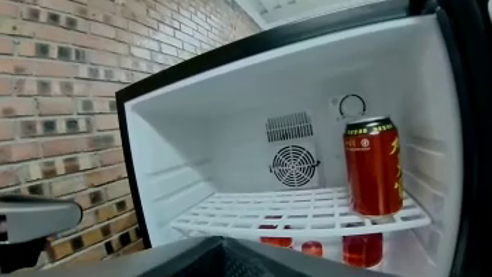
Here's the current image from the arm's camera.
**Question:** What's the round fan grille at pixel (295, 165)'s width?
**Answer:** 8.0 cm or so.

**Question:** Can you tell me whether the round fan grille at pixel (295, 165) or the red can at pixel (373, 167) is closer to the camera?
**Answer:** The red can is nearer the lens.

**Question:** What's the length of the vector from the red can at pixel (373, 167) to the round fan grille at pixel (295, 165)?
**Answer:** Roughly 17.8 cm in a straight line.

